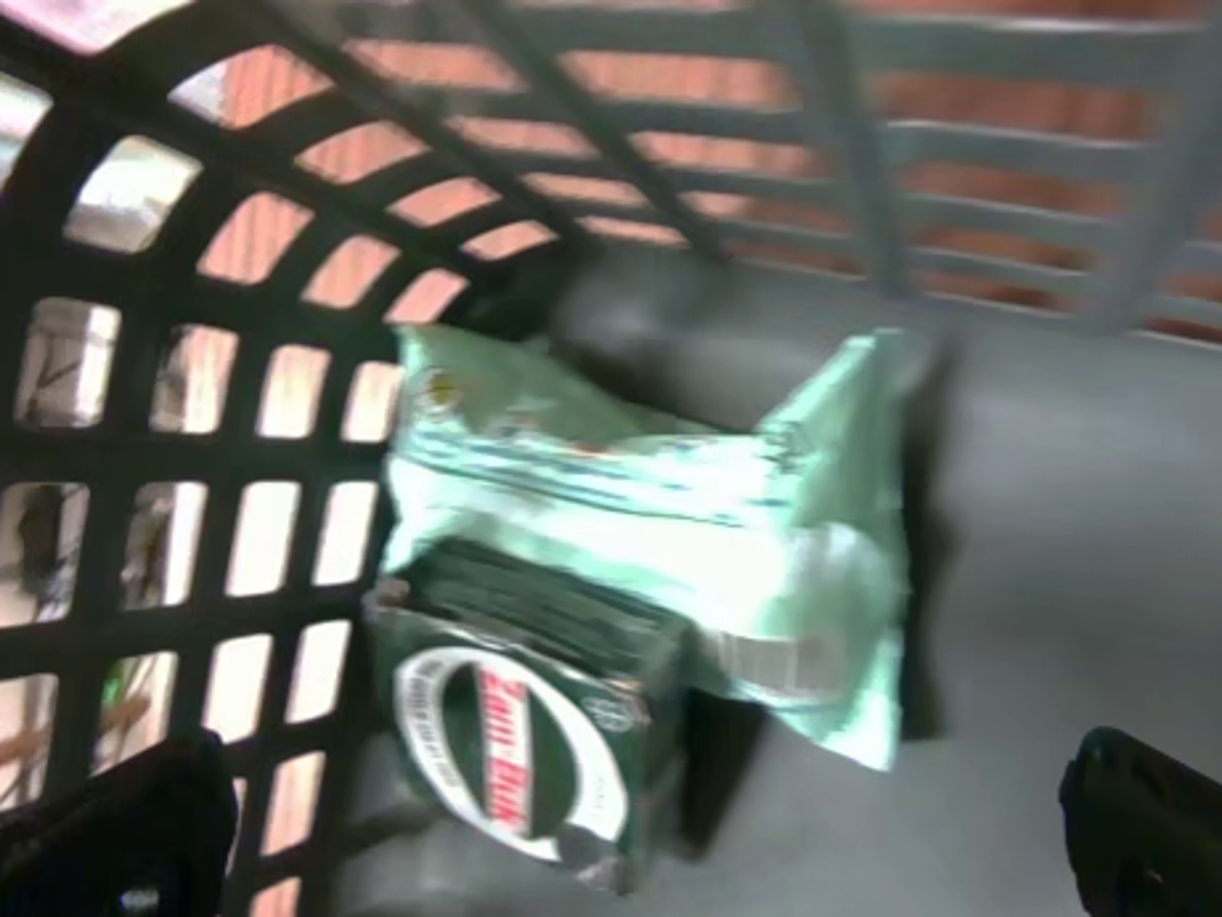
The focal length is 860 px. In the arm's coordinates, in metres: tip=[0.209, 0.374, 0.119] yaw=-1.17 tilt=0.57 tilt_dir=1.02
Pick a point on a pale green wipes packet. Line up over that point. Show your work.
Pale green wipes packet: at (735, 526)
Where the gripper would land: (763, 660)
Offset right in the image ≈ -0.002 m
Offset up in the image ≈ 0.026 m
Image right, in the arm's axes = (cos(yaw), sin(yaw)) = (cos(-1.17), sin(-1.17)) = (0.390, -0.921)
Image up, in the arm's axes = (-sin(yaw), cos(yaw)) = (0.921, 0.390)
Move = offset right × image right + offset up × image up = -0.002 × (0.390, -0.921) + 0.026 × (0.921, 0.390) = (0.023, 0.012) m
New position = tip + move = (0.209, 0.374) + (0.023, 0.012) = (0.232, 0.386) m
Length of the move = √(0.023² + 0.012²) = 0.026 m
Lined up to begin with (within 0.02 m)? 0.026 ≥ 0.02, so no
